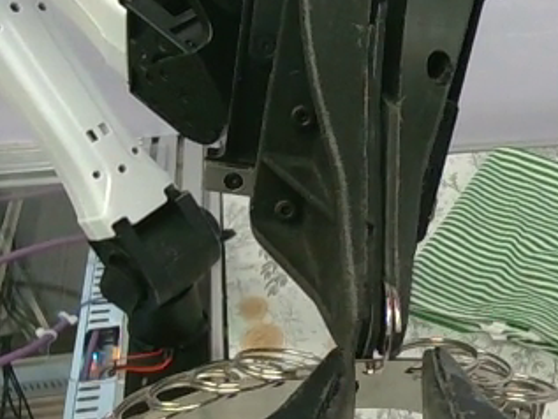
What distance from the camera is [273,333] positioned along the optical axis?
0.629m

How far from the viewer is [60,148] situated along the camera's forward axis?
1.653 feet

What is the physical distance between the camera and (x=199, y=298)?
61.8cm

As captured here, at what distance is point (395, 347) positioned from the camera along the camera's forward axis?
0.514ft

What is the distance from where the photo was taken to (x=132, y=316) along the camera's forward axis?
59.4 centimetres

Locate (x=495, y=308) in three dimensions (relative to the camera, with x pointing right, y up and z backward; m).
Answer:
(0.197, -0.090, -0.603)

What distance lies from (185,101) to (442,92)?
0.180m

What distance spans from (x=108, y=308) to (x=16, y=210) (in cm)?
23.2

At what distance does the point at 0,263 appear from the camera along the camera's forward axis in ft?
2.229

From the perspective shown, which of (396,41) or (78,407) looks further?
(78,407)

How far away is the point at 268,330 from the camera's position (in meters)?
0.633

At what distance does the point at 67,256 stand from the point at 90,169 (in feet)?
0.917

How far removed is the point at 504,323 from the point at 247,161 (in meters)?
0.426

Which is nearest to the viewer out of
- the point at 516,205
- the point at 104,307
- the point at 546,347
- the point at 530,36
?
the point at 546,347

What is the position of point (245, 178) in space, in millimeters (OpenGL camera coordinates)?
(-10, 10, -230)

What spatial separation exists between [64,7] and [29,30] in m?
0.109

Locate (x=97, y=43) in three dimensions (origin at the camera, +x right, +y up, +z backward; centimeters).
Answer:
(-9.0, 8.4, -38.0)

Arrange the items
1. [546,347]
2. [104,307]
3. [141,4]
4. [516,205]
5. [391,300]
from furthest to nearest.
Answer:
[516,205] → [104,307] → [546,347] → [141,4] → [391,300]

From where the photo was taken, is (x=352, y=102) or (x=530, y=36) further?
(x=530, y=36)

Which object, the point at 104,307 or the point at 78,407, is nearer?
the point at 78,407

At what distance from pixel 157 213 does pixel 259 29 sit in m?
0.341

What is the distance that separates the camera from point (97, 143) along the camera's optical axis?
509 millimetres

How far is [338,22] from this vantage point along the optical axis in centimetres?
18.5
